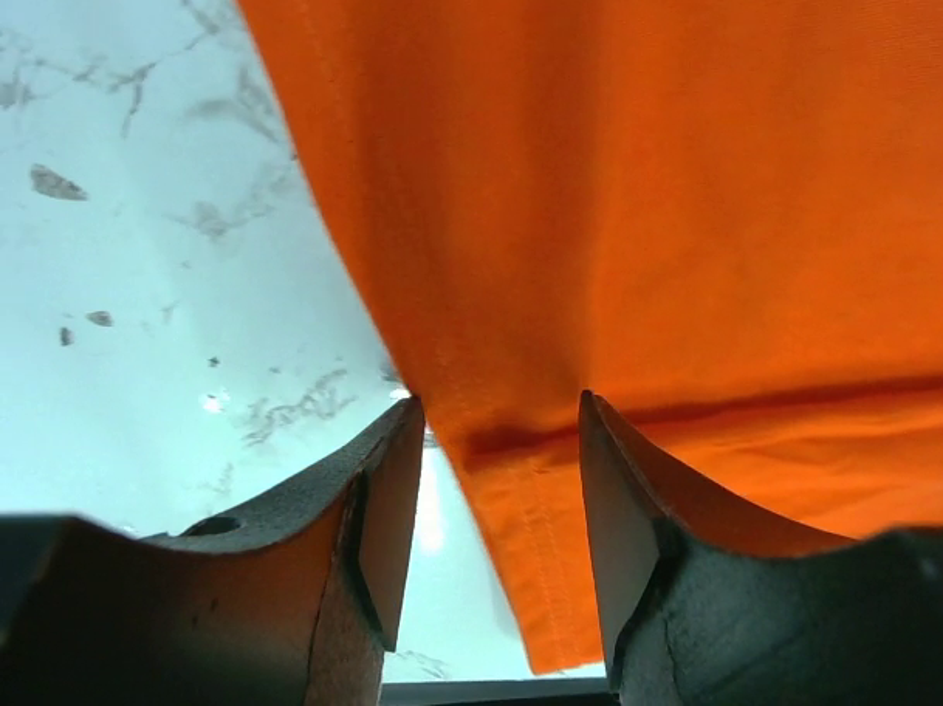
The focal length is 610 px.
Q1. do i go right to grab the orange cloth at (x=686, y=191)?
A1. yes

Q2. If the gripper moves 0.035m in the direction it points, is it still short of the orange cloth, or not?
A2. no

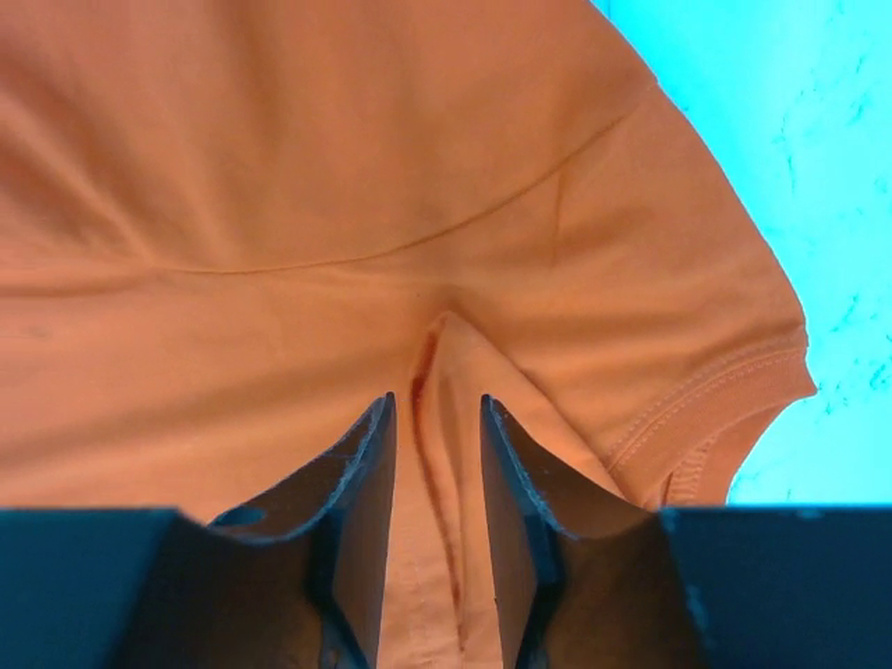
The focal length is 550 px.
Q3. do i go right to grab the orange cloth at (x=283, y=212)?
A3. no

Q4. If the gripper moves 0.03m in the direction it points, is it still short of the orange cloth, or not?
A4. yes

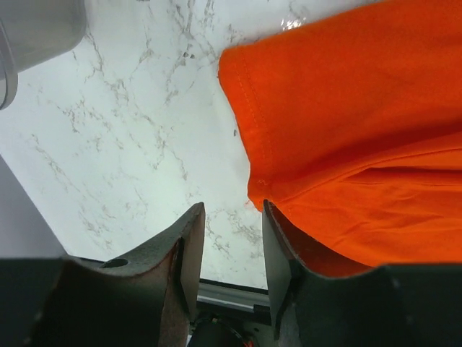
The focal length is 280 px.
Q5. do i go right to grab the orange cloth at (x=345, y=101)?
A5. yes

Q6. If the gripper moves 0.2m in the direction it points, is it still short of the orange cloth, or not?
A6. no

